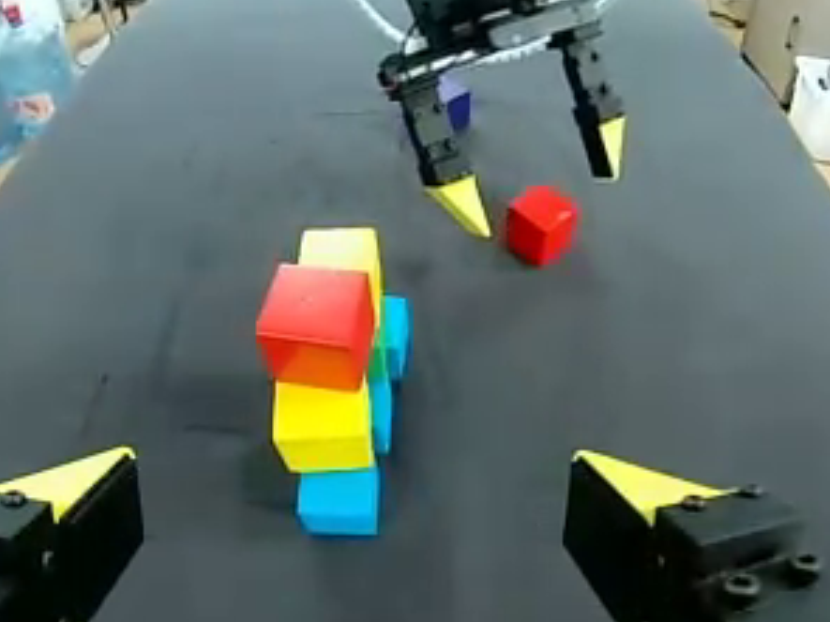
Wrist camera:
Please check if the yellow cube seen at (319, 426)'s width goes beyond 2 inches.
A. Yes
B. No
B
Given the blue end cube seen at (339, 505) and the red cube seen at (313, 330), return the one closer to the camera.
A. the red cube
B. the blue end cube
A
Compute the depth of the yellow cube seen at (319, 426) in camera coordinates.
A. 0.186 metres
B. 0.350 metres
A
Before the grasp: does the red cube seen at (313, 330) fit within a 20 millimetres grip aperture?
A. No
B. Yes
A
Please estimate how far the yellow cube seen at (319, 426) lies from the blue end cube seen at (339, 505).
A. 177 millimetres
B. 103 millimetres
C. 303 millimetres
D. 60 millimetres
D
